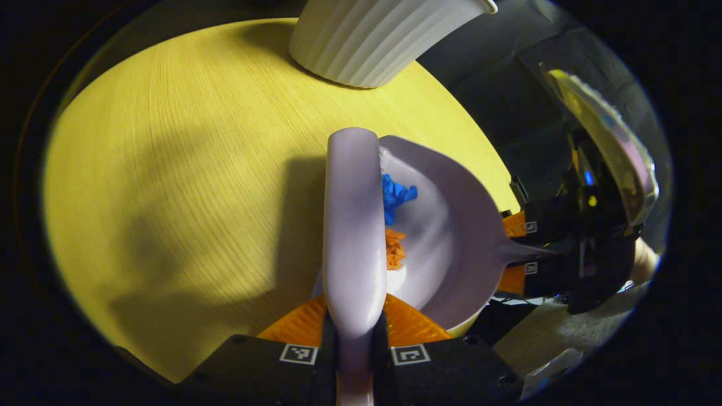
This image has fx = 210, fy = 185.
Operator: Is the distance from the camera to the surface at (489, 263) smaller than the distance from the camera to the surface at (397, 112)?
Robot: yes
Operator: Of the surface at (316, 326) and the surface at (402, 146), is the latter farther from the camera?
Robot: yes
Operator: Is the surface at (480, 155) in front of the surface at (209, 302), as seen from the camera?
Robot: no
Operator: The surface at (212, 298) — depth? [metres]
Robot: 0.111
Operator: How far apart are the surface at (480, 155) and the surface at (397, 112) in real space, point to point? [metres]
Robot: 0.189
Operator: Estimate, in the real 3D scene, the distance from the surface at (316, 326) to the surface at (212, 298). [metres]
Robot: 0.090
